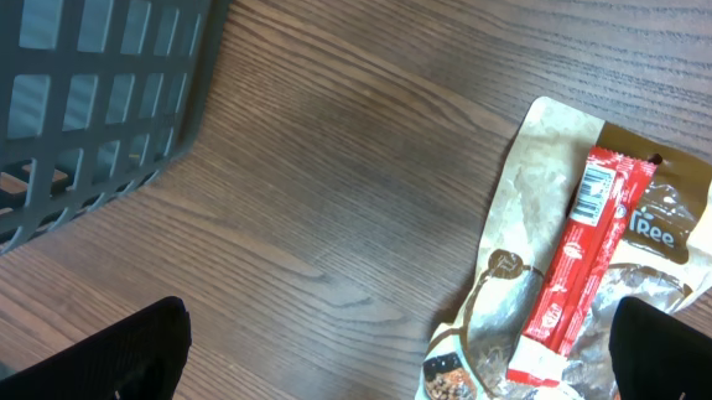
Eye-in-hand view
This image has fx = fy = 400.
Is the snack bag located at <690, 245> left or right of the robot hand?

right

Quick sanity check: is the red stick pack located at <616, 181> closer than 5 in to the end effector tips? Answer yes or no.

no

Determine the axial distance between the fingertips and the snack bag located at <690, 245>. (Unit: inches)

4.6 in

